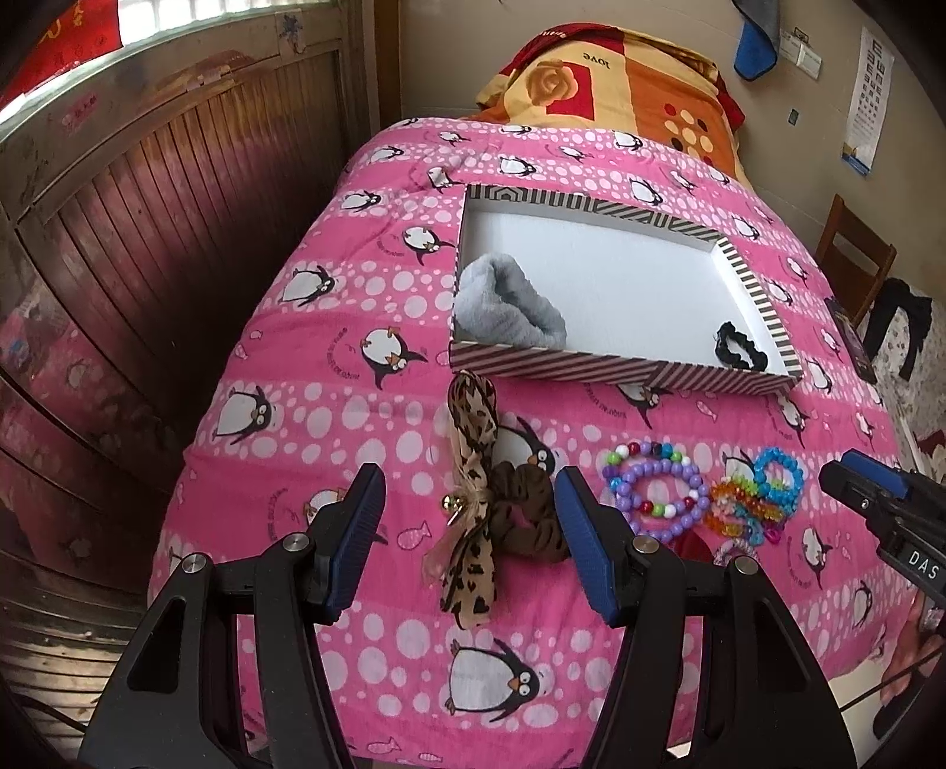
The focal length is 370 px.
Q: If the robot clears objects from right to left in the image, which does it pick first, the leopard-print bow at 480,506 or the black scrunchie at 727,335?
A: the black scrunchie
Q: Between the claim that the black scrunchie at 727,335 is further left than the leopard-print bow and the claim that the leopard-print bow is further left than the black scrunchie at 727,335, which is correct, the second claim or the first claim?
A: the second claim
Q: Starting at the camera, which would the arm touch after the shorter straight move, the leopard-print bow or the black scrunchie at 727,335?
A: the leopard-print bow
